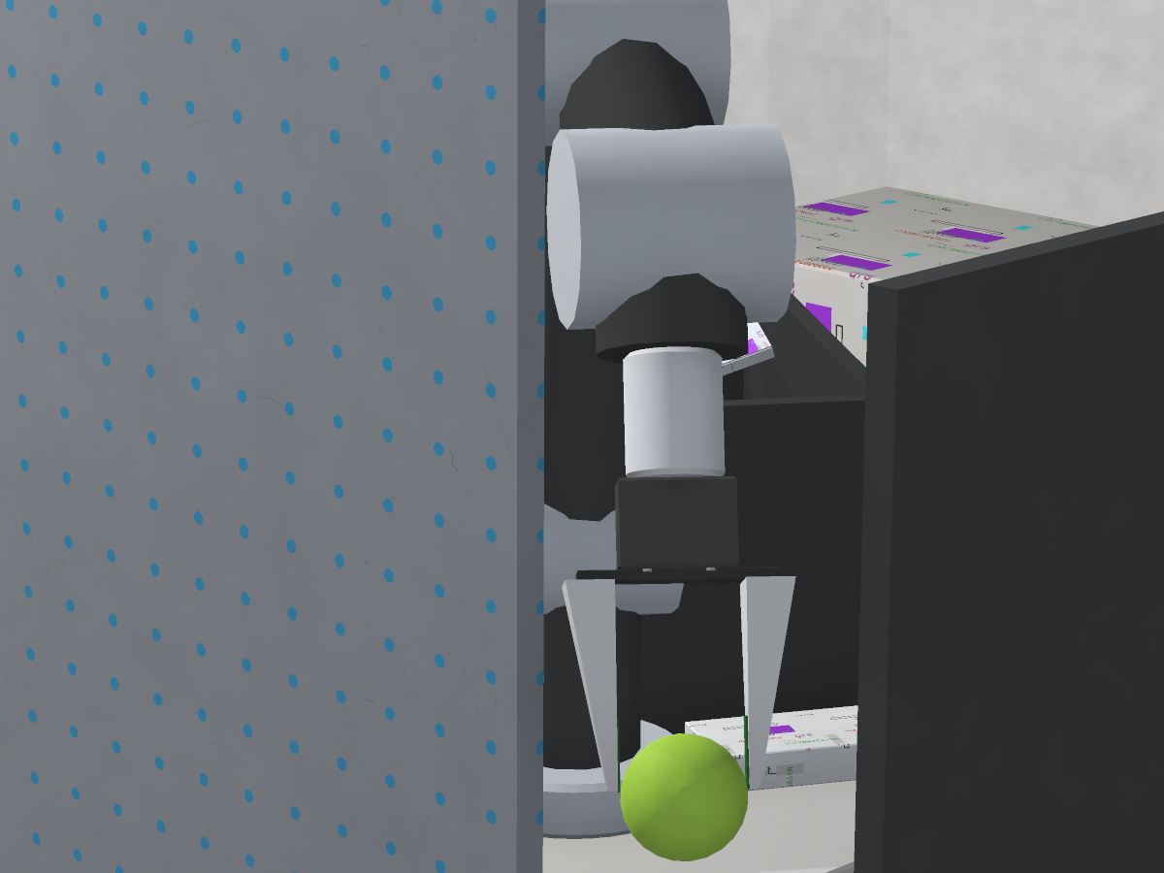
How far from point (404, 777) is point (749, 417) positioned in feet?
1.475

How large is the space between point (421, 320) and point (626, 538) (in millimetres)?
159

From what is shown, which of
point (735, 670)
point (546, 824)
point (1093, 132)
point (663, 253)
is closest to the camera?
point (663, 253)

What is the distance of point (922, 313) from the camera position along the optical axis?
6.943 feet

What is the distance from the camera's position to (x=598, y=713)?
215.7 centimetres

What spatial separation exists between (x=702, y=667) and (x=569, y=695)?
187mm

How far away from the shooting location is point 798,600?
2618mm

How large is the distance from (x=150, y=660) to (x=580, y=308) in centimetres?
37.9

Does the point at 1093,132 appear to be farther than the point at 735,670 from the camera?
Yes

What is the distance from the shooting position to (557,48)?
2.227 meters

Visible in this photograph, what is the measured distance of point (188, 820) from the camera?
2.373 meters

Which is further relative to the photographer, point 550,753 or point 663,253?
point 550,753

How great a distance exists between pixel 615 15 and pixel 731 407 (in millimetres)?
410

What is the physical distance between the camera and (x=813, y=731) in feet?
8.415

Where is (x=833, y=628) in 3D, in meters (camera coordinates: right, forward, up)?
(0.163, 2.627, -0.124)

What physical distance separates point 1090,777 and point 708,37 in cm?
47.2

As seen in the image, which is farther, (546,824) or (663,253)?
(546,824)

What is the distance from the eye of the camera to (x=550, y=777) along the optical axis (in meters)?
2.450

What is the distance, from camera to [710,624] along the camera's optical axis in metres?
2.611

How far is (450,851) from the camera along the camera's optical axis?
221.6 cm

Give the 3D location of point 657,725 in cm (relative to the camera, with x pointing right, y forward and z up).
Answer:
(4.8, 262.2, -18.6)

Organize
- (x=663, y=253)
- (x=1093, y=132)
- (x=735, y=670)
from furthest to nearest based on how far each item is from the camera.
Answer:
(x=1093, y=132), (x=735, y=670), (x=663, y=253)

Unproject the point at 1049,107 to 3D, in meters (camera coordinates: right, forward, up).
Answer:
(0.615, 5.357, 0.434)
